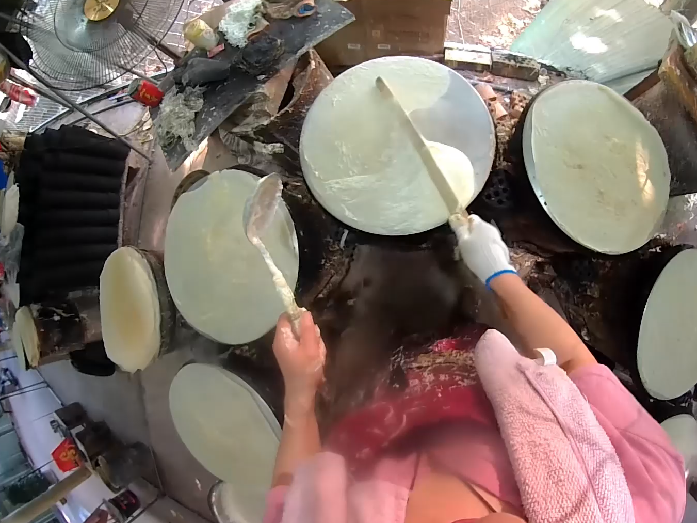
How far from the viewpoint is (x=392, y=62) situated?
1.917ft

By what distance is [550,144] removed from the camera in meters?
0.509

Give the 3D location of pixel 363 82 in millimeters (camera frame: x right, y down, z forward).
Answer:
(22, -372, 588)

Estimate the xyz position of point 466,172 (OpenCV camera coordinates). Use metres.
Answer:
(0.215, -0.168, 0.545)

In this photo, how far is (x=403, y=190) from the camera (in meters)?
0.583

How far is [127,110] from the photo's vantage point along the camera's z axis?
180.1 cm

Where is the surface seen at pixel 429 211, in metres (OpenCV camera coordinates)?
(0.152, -0.095, 0.585)

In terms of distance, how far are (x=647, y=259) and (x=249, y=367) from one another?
3.521 feet

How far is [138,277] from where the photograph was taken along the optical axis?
2.479 feet

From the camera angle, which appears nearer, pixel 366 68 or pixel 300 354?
pixel 300 354

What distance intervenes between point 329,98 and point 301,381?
1.792 feet

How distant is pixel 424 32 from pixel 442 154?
45.14 inches

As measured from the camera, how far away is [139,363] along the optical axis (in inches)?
30.83

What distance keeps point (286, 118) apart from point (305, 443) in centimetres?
74.6

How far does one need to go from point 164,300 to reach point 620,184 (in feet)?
3.915

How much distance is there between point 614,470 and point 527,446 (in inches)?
3.11

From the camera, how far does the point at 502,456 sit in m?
0.203

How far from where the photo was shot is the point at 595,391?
9.51 inches

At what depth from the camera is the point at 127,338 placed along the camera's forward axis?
0.773 m
